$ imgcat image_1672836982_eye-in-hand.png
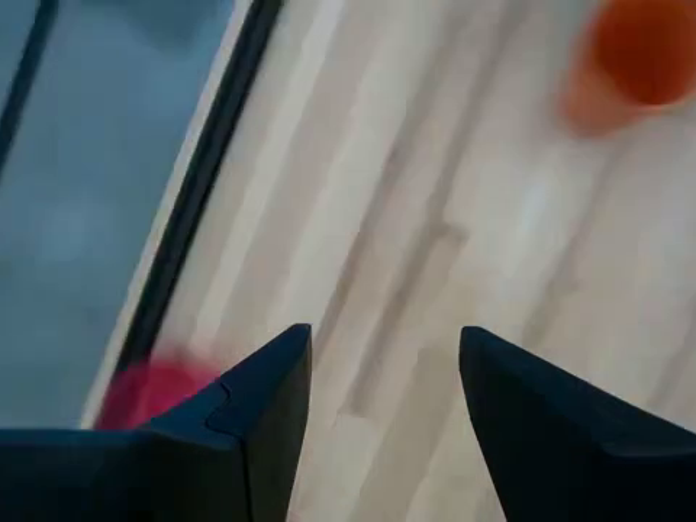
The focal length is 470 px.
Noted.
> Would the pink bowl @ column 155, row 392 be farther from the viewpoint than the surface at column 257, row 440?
Yes
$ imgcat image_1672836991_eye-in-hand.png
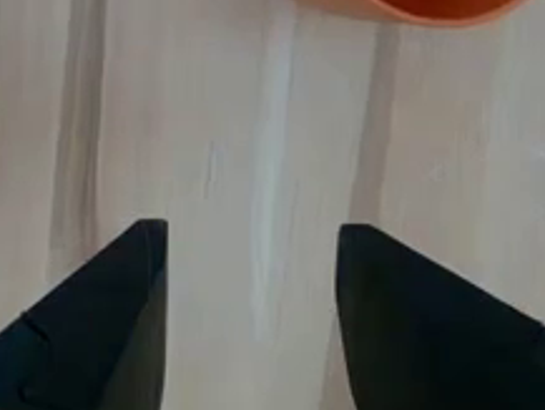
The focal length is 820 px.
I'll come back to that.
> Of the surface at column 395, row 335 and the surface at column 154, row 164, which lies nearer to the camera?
The surface at column 395, row 335
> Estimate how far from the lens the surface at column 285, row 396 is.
About 34.4 centimetres
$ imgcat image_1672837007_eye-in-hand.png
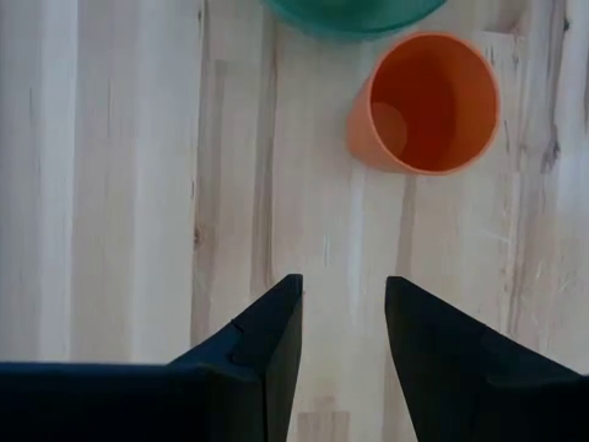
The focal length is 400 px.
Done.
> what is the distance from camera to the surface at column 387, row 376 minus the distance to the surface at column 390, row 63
About 9.0 centimetres
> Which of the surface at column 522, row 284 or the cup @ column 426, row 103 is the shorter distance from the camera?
The cup @ column 426, row 103
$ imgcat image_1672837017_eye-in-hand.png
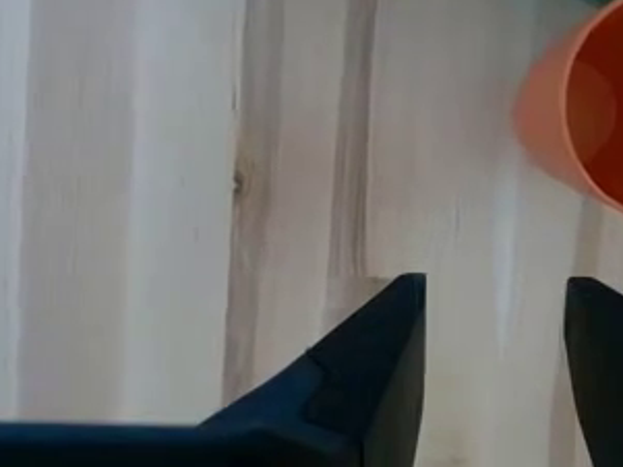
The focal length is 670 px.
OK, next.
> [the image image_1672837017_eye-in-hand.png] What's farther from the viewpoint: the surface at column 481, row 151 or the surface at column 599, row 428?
The surface at column 481, row 151
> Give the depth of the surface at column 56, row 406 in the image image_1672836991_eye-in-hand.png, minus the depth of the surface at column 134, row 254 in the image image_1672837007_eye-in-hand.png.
-24.2 centimetres
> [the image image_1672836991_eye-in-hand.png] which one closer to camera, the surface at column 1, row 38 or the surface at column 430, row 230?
The surface at column 1, row 38
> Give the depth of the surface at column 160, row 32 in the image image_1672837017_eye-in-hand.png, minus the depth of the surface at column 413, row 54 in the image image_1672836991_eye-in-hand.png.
-5.6 centimetres
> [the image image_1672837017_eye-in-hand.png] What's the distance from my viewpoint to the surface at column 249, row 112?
About 27.9 centimetres
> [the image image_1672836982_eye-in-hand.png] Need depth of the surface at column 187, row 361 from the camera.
About 39.3 centimetres
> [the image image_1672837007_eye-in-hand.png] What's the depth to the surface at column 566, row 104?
About 33.6 centimetres
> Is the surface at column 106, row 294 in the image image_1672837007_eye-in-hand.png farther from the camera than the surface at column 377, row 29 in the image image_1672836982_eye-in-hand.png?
No
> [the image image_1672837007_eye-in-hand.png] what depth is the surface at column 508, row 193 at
About 33.4 centimetres
